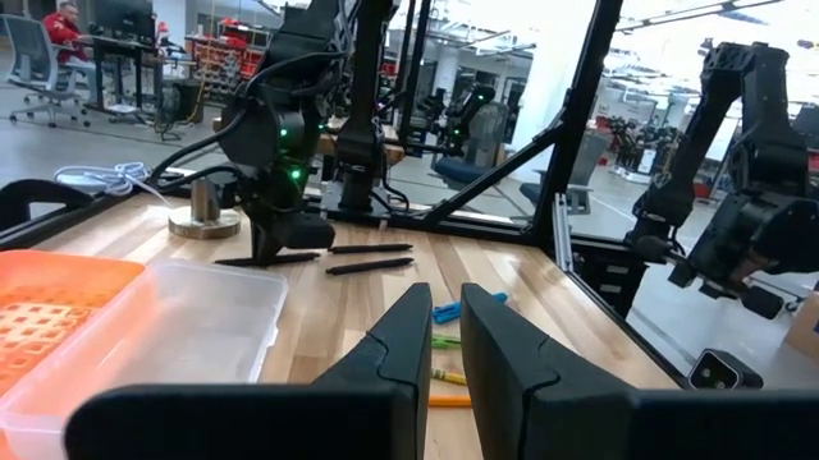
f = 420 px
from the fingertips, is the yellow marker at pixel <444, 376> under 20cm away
nope

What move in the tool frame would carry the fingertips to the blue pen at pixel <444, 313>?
2.7cm right, 20.1cm down and 33.3cm forward

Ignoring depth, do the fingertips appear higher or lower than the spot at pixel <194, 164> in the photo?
lower

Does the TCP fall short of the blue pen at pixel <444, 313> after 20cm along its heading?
yep

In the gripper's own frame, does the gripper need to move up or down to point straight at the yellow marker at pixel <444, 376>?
down

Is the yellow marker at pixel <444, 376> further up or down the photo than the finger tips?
down

